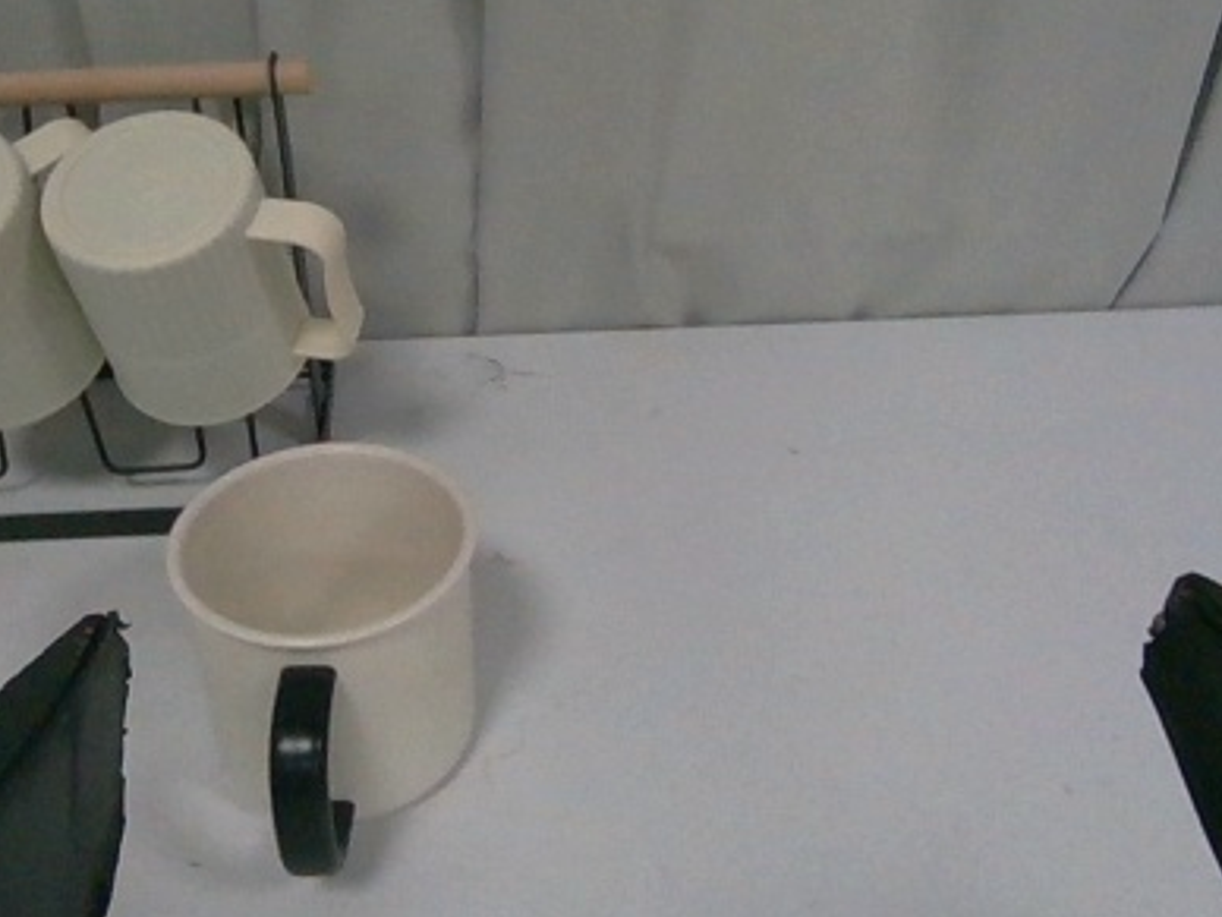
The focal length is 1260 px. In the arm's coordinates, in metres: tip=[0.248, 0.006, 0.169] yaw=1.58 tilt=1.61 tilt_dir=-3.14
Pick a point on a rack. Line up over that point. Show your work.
Rack: pixel (256, 89)
Where the gripper would land: below the image
Offset right in the image ≈ -0.097 m
Offset up in the image ≈ 0.389 m
Image right, in the arm's axes = (cos(yaw), sin(yaw)) = (cos(1.58), sin(1.58)) = (-0.009, 1.000)
Image up, in the arm's axes = (-sin(yaw), cos(yaw)) = (-1.000, -0.009)
Move = offset right × image right + offset up × image up = -0.097 × (-0.009, 1.000) + 0.389 × (-1.000, -0.009) = (-0.388, -0.101) m
New position = tip + move = (0.248, 0.006) + (-0.388, -0.101) = (-0.140, -0.095) m
Distance to move = √((-0.388)² + (-0.101)²) = 0.401 m
Lined up to begin with (within 0.02 m)? 0.401 ≥ 0.02, so no
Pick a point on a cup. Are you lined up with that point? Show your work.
Cup: pixel (319, 562)
Where the gripper would land: below the image
Offset right in the image ≈ -0.073 m
Offset up in the image ≈ 0.281 m
Image right, in the arm's axes = (cos(yaw), sin(yaw)) = (cos(1.58), sin(1.58)) = (-0.009, 1.000)
Image up, in the arm's axes = (-sin(yaw), cos(yaw)) = (-1.000, -0.009)
Move = offset right × image right + offset up × image up = -0.073 × (-0.009, 1.000) + 0.281 × (-1.000, -0.009) = (-0.280, -0.076) m
New position = tip + move = (0.248, 0.006) + (-0.280, -0.076) = (-0.032, -0.070) m
Distance to move = √((-0.280)² + (-0.076)²) = 0.290 m
Lined up (within 0.02 m)? 0.290 ≥ 0.02, so no
